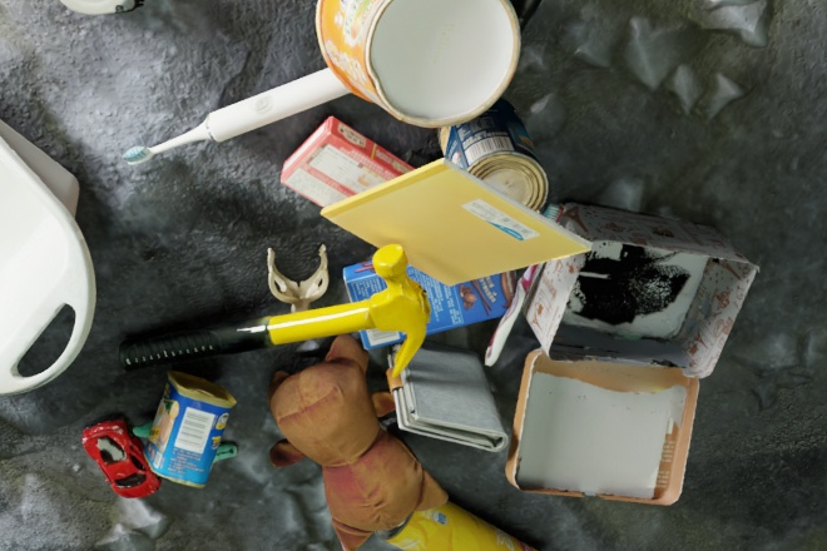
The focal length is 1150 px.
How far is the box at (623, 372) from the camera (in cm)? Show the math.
Opposite edges: (657, 216), (560, 496)
Physical size ≈ 27.6 cm
Size in pixels = √((657 − 560)² + (496 − 216)²) = 296 px
Distance = focal length × physical size ÷ size in pixels = 1150 × 27.6 ÷ 296 = 107.2 cm
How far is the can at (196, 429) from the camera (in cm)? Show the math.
Opposite edges: (212, 382), (176, 483)
Physical size ≈ 10.0 cm
Size in pixels = √((212 − 176)² + (483 − 382)²) = 107 px
Distance = focal length × physical size ÷ size in pixels = 1150 × 10.0 ÷ 107 = 107.5 cm
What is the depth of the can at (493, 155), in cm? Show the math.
Opposite edges: (490, 107), (540, 211)
Physical size ≈ 9.7 cm
Size in pixels = √((540 − 490)² + (211 − 107)²) = 115 px
Distance = focal length × physical size ÷ size in pixels = 1150 × 9.7 ÷ 115 = 97.0 cm
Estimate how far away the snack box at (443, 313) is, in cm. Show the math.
Opposite edges: (359, 334), (511, 296)
Physical size ≈ 14.7 cm
Size in pixels = √((511 − 359)² + (334 − 296)²) = 157 px
Distance = focal length × physical size ÷ size in pixels = 1150 × 14.7 ÷ 157 = 107.7 cm
